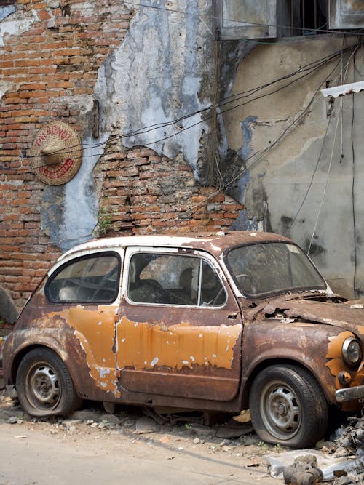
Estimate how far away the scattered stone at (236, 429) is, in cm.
703.1
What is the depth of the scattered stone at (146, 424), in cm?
748.4
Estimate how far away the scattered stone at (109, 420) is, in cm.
770.7
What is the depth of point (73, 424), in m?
7.699
